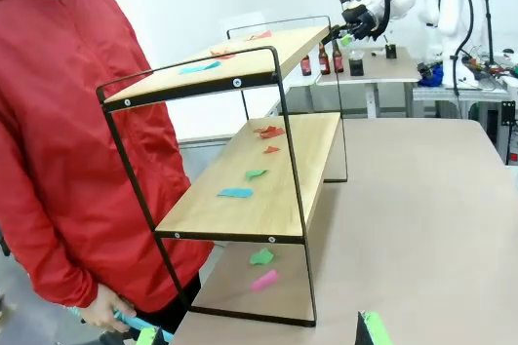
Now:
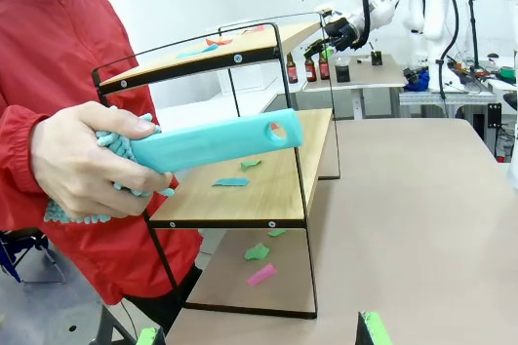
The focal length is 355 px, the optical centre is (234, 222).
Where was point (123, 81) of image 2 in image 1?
[127, 100]
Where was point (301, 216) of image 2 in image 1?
[300, 233]
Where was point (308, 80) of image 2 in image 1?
[322, 73]
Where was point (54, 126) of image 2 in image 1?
moved
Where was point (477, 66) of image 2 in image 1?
[492, 62]
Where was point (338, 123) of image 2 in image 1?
[346, 125]
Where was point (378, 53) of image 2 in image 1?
[393, 46]
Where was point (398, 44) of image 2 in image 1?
[413, 37]
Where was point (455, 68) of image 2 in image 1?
[469, 64]
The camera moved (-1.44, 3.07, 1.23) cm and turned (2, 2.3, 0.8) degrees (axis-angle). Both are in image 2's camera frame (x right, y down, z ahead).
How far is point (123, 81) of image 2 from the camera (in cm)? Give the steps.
Same point in image 1: (127, 100)
Lens distortion: too large to triangulate
Depth by eye ≈ 33.6 cm
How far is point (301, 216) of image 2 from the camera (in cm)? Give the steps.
Same point in image 1: (300, 233)
Lens distortion: small
Corrected for the turn = (300, 233) rotated by (-2, -2.3, -0.8) degrees = (286, 244)
Shift in y = 244 − 216 = 28 px
Pixels from centre = 244 − 222 = 22 px
Depth = (focal length × move down − pixels from centre × move ahead) ÷ shift = (355 × 3.07 − 22 × 1.23) ÷ 28 = (1089.85 − 27.06) ÷ 28 = 1062.79 ÷ 28 = 38.0 cm
